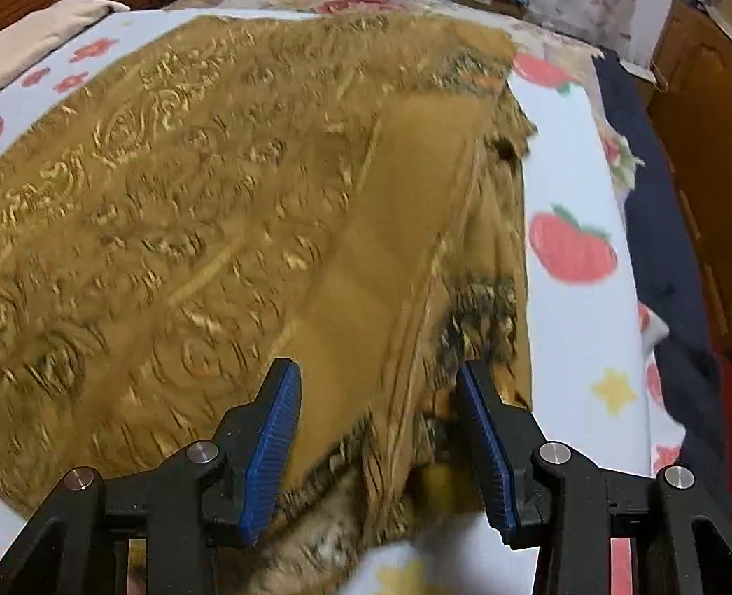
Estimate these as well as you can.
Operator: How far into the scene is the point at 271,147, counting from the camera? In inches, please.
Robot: 7.7 inches
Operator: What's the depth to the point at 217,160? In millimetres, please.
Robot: 193 millimetres
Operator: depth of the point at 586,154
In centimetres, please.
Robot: 24.1 centimetres
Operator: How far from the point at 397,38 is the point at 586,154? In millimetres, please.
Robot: 144 millimetres
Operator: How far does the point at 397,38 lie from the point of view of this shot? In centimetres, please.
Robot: 24.7 centimetres
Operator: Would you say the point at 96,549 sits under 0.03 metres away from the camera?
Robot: no
